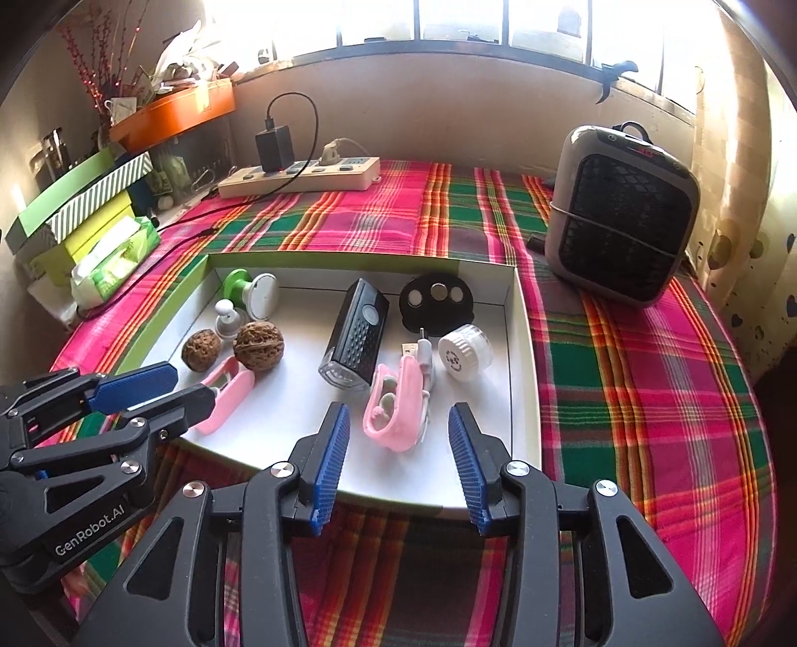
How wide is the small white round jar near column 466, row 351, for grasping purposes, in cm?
2.8 cm
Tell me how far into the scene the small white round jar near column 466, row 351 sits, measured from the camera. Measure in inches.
5.9 in
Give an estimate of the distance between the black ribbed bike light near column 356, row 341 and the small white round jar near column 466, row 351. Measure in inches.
2.2 in
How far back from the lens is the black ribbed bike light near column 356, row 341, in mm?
161 mm
